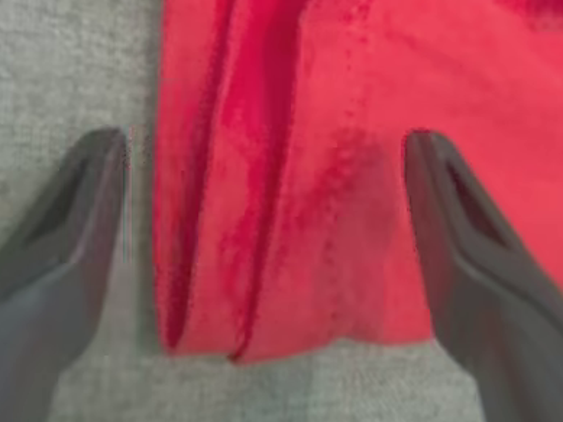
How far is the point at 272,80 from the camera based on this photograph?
0.354 feet

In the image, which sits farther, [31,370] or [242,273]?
[242,273]

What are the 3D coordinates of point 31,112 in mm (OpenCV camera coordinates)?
(-34, -13, 94)

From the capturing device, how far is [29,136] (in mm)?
94

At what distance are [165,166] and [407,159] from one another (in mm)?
36

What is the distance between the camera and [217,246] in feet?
0.34

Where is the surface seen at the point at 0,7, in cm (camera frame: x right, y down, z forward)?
(-3.8, -2.7, 9.1)

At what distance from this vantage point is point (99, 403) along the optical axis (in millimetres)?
102

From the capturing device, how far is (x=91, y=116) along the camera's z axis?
0.10 metres

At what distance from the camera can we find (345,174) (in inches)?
4.53

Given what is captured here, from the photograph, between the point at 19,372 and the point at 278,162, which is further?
the point at 278,162

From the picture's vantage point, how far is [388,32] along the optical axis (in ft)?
0.38

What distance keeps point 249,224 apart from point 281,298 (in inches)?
0.49

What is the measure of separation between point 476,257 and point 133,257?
4.8cm

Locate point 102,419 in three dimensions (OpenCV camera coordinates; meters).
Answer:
(-0.025, 0.029, 0.103)

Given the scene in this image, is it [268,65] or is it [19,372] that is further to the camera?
[268,65]

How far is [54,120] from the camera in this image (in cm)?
9.6

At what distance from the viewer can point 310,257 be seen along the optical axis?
114 millimetres

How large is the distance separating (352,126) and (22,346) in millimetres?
62

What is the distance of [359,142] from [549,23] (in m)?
0.05
